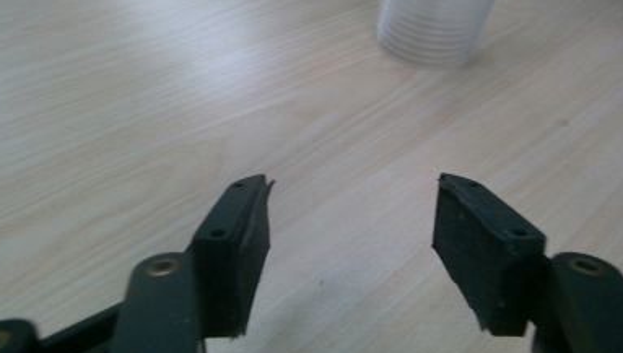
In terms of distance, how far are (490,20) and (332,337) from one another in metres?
0.264

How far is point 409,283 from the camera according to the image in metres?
0.147

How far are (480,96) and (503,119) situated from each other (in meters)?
0.021

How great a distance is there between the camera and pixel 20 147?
0.616ft

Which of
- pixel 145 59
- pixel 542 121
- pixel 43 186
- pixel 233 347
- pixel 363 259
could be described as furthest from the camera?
pixel 145 59

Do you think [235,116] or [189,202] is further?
[235,116]

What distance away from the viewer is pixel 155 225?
0.532 feet

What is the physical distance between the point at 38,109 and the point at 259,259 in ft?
0.628

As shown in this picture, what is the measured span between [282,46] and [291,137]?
3.36 inches

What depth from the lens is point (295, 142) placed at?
0.193 metres

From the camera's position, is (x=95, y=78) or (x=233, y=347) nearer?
(x=233, y=347)

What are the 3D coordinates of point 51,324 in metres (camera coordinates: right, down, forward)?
(-0.100, 0.057, 0.137)

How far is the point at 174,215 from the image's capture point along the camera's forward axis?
16.5cm

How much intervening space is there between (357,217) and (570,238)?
0.327 ft

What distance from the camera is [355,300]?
143 mm

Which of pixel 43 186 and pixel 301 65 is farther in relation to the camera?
pixel 301 65

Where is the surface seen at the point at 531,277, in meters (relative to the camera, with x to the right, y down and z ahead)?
(0.045, 0.020, 0.070)

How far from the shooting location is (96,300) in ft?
0.467

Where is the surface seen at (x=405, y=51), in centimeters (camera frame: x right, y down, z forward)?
(6.1, -8.1, 22.8)

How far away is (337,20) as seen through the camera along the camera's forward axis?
0.266m

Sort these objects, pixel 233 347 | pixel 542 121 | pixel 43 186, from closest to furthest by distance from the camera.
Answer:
pixel 233 347, pixel 43 186, pixel 542 121

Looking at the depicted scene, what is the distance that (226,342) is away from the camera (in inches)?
5.26

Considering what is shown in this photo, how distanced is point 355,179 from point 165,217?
9.3 cm
